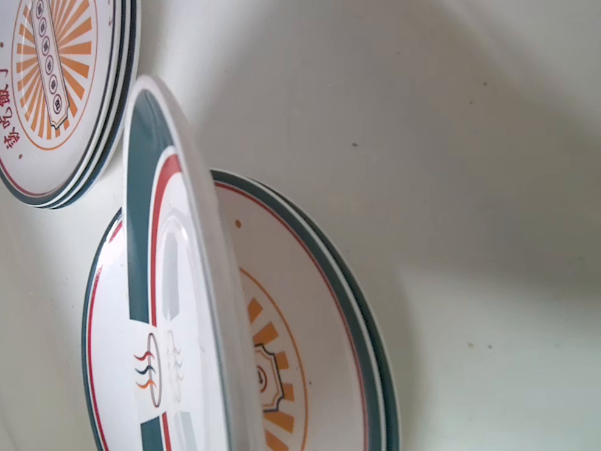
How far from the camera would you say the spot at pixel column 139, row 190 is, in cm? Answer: Close to 17.6 centimeters.
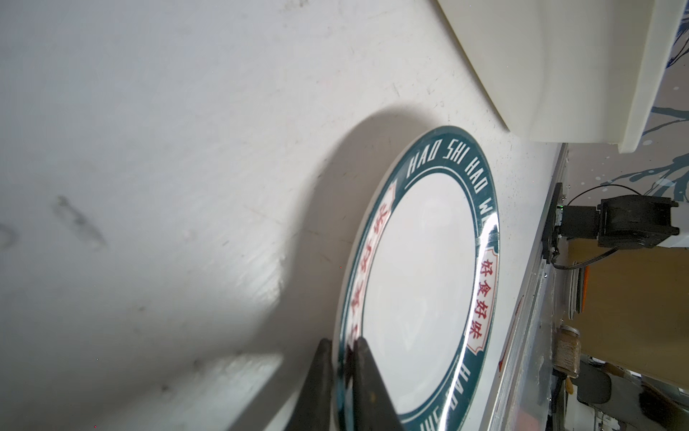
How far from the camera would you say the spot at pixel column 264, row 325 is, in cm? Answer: Close to 8.1 centimeters.
